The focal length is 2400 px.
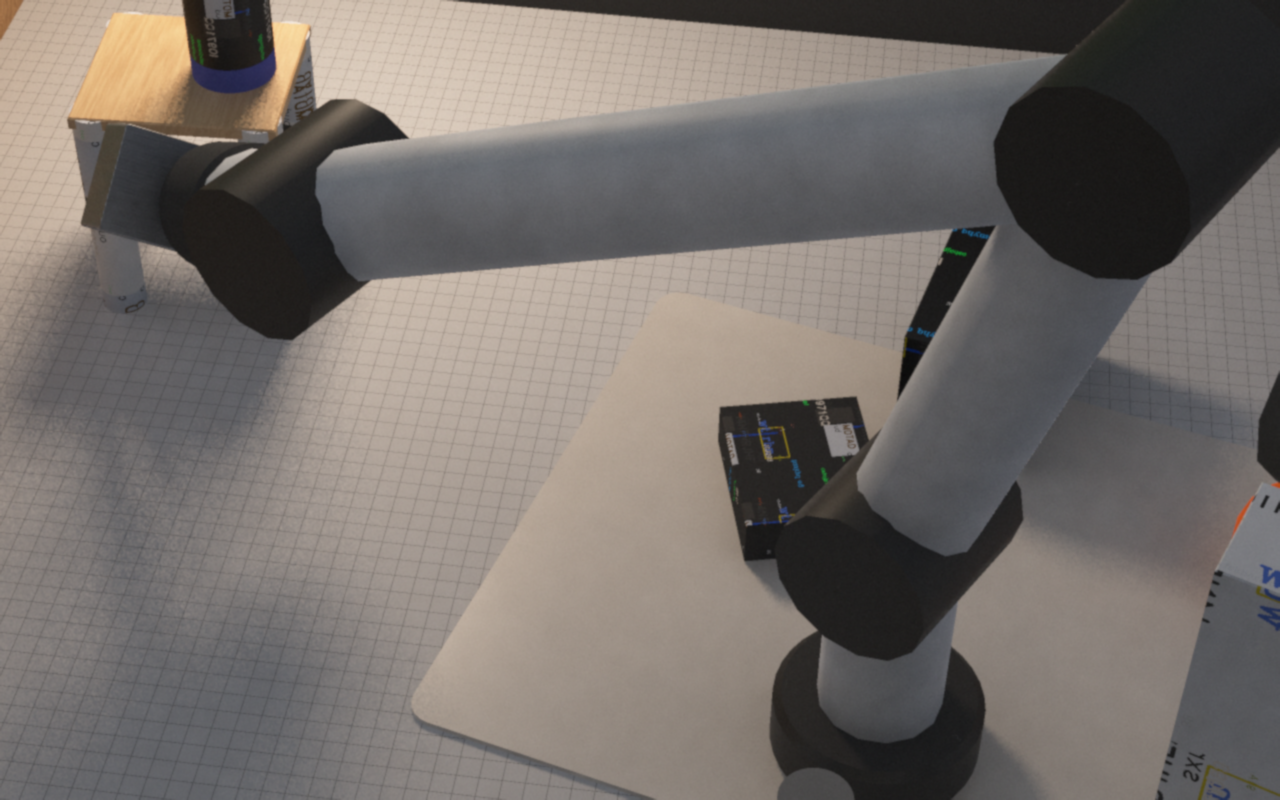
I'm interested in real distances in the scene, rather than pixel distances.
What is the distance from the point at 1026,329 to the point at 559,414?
1.527ft

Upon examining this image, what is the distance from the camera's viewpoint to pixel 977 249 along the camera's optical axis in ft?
4.27

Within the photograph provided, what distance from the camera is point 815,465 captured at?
1.25 meters

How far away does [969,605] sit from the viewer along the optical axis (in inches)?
47.99

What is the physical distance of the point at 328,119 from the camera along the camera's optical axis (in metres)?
1.05

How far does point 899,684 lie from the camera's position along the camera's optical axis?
3.546 feet

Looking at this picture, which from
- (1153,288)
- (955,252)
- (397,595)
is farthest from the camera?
(1153,288)

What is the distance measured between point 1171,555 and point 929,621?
0.28 meters

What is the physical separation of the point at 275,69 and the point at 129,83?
8.0 cm

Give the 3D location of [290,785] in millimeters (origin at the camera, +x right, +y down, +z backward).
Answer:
(-165, 182, -1133)

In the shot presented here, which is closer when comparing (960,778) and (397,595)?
(960,778)

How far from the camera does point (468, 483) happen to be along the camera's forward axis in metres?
1.28

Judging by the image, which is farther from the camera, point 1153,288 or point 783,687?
point 1153,288

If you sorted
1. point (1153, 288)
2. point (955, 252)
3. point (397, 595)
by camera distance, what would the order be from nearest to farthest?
point (397, 595) → point (955, 252) → point (1153, 288)

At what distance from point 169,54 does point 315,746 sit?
0.41 metres

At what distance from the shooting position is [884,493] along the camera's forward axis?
39.49 inches

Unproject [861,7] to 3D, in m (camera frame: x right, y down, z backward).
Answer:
(0.146, -0.258, -1.577)

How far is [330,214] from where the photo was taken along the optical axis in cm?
101.8

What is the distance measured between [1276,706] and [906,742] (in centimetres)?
16.9

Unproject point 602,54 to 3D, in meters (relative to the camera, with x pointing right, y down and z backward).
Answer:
(-0.025, -0.227, -1.574)

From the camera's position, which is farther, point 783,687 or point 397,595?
point 397,595

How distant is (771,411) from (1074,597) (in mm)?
188

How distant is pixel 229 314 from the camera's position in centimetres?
137.9
